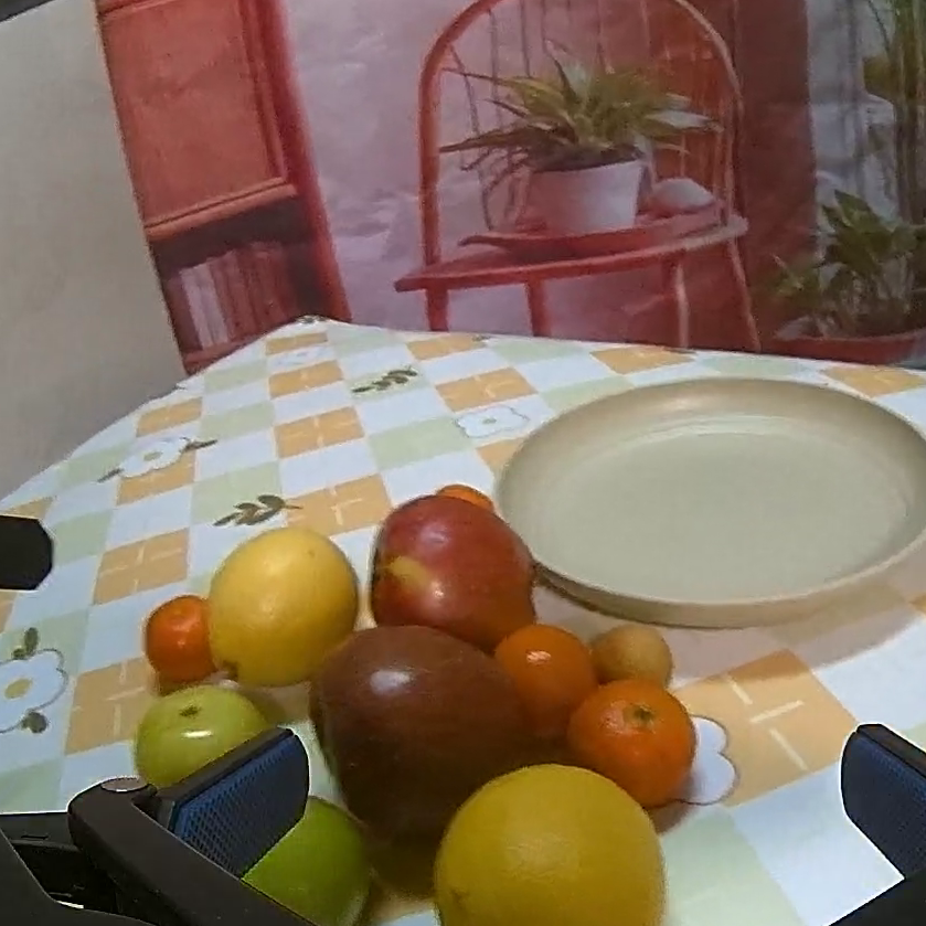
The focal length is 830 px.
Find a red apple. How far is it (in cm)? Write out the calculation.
Position in the image: (449, 567)
Opposite edges: (375, 551), (532, 588)
Apparent span = √((532 − 375)² + (588 − 551)²) = 161 px
Physical span ≈ 5.6 cm
Distance from the camera = focal length × physical span ÷ apparent span = 830 × 5.6 ÷ 161 = 28.9 cm
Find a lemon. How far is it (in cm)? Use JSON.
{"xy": [547, 866], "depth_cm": 16.6}
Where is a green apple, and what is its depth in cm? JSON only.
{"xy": [192, 726], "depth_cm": 22.9}
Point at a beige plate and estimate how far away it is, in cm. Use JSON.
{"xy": [732, 498], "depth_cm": 37.3}
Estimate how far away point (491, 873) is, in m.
0.167
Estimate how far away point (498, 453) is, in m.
0.447
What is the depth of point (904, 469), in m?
0.357
